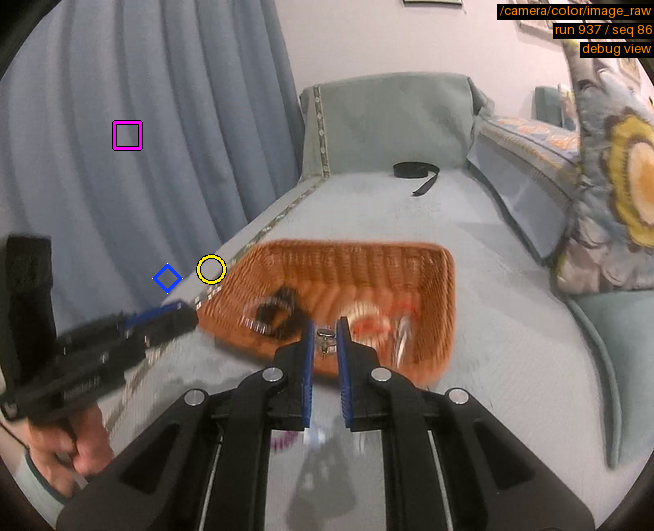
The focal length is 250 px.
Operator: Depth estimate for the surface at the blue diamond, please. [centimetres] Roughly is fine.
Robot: Around 55 centimeters.
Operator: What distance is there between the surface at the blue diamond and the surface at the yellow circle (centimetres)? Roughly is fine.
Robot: Around 15 centimeters.
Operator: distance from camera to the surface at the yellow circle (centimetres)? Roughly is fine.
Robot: Around 52 centimeters.
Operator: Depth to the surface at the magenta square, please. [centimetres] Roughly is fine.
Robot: Around 38 centimeters.
